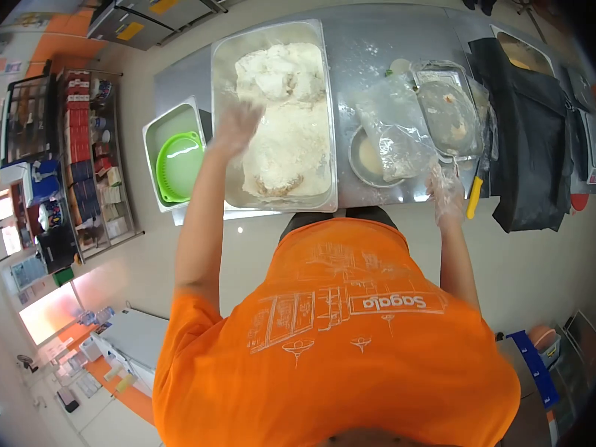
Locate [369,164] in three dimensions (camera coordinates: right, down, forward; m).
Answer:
(0.208, -0.170, 0.621)

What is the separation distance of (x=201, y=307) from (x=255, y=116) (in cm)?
36.1

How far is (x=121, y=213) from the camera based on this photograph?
192.1cm

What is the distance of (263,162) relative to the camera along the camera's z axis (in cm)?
63.2

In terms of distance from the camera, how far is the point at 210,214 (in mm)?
388

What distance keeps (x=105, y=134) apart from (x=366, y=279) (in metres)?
2.680

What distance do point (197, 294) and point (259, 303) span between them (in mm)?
140

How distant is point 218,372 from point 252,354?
43 mm

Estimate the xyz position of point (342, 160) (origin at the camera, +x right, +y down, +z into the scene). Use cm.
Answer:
(13.7, -19.2, 67.0)

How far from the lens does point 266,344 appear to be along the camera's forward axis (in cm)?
21.3

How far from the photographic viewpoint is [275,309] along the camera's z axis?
0.836 ft

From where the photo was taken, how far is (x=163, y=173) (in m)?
0.697

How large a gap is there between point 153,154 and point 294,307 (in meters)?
0.728

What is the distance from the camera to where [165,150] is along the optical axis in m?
0.650

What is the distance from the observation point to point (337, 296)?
262 millimetres

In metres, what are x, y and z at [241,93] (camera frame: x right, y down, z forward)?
(-0.173, -0.419, 0.629)

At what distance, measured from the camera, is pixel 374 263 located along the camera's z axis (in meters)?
0.334
